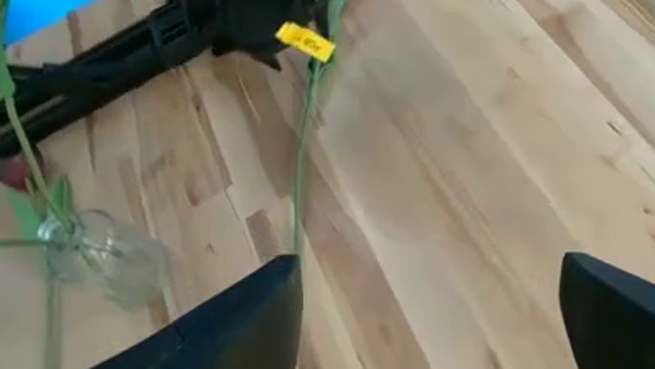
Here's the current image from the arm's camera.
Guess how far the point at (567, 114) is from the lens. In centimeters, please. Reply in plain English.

Approximately 42.1 centimetres.

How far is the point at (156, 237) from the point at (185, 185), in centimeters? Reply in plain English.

They're about 5.4 centimetres apart.

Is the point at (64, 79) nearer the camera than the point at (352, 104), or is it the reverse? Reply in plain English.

That would be the point at (352, 104).

